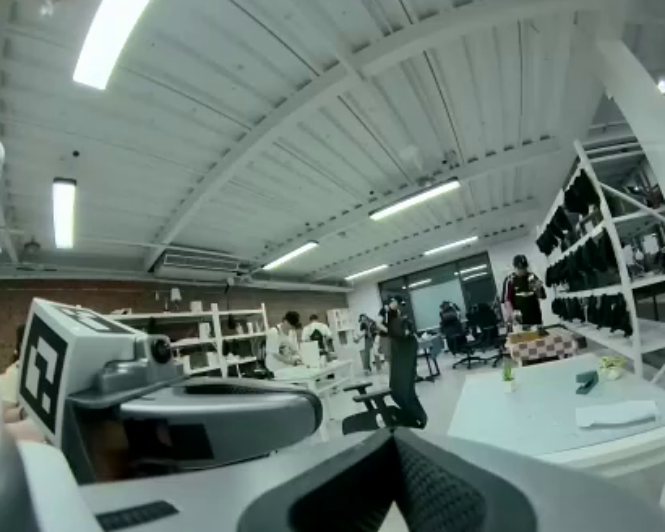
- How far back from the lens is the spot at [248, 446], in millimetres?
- Approximately 96 mm.
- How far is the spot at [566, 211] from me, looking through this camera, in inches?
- The depth is 60.8 in.
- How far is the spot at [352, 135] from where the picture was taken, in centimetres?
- Close to 235.4 cm.
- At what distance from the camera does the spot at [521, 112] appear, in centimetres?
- Close to 189.9 cm.
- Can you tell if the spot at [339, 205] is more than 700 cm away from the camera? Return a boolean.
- false
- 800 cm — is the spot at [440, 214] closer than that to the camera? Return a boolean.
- true
